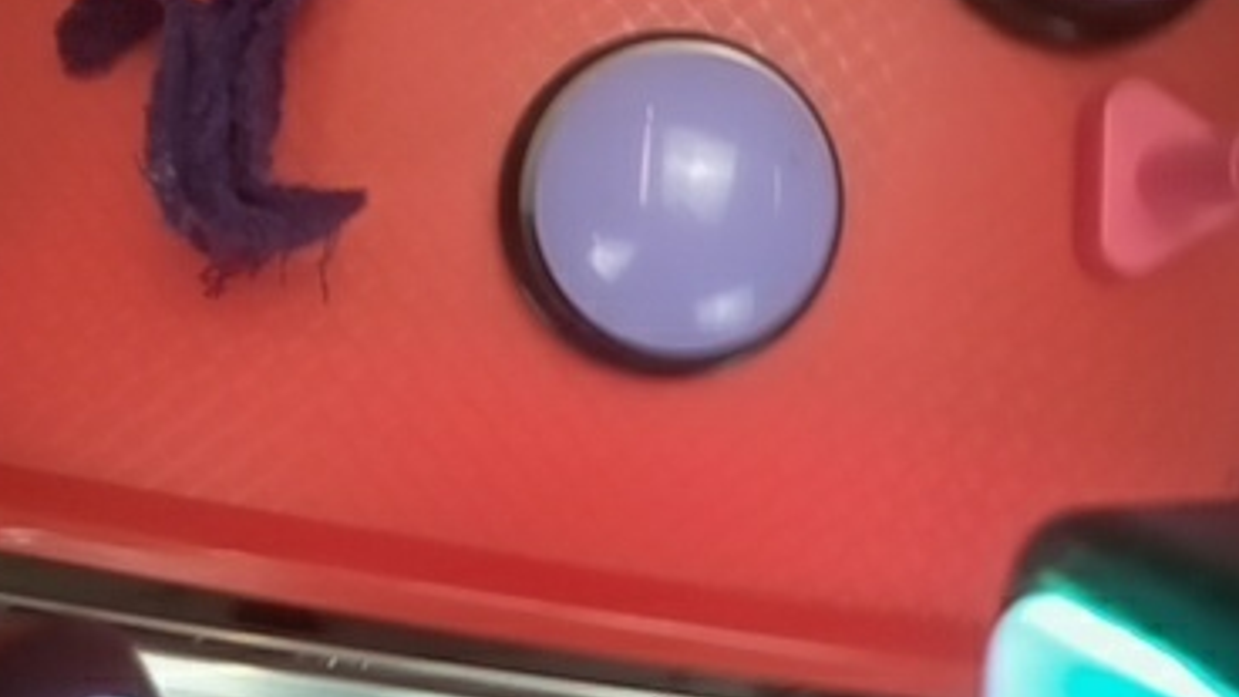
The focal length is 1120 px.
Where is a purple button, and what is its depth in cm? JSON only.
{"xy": [675, 196], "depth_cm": 25.8}
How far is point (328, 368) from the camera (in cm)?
28.4
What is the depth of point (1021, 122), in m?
0.295
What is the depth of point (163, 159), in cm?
22.1
